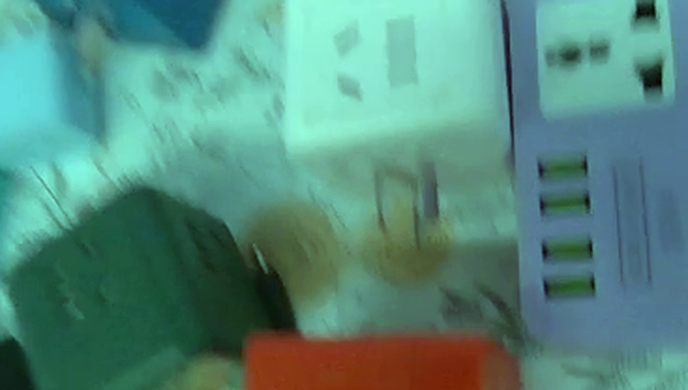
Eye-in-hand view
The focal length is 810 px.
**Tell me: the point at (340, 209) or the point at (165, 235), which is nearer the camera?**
the point at (165, 235)

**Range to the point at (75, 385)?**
~21cm

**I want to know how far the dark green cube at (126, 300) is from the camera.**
~22cm

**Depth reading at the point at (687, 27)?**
~21cm

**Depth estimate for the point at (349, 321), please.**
~25cm

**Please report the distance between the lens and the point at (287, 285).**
~26cm

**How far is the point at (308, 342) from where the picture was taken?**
~19cm

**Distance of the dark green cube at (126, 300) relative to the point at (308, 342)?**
~6cm

